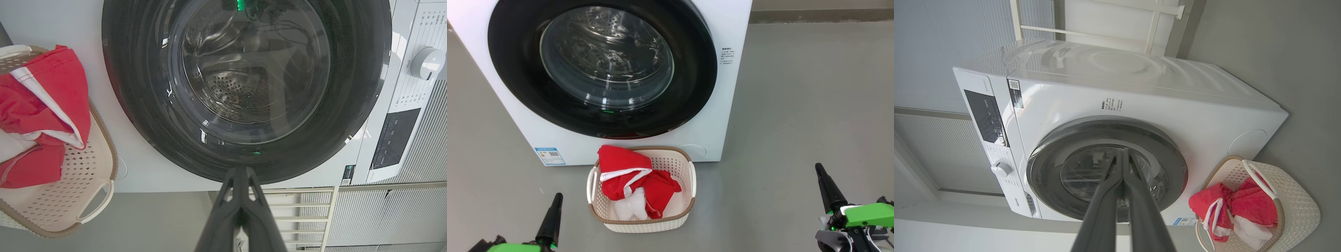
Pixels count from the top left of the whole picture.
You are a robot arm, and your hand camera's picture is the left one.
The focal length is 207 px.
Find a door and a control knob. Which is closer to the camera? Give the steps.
Door: pixel (145, 95), depth ≈ 39.5 cm
Control knob: pixel (428, 63), depth ≈ 33.7 cm
Compare the depths: 33.7 < 39.5
Closer: control knob
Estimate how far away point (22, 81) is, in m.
0.29
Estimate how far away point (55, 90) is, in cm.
33.1
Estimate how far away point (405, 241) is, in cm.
201.4
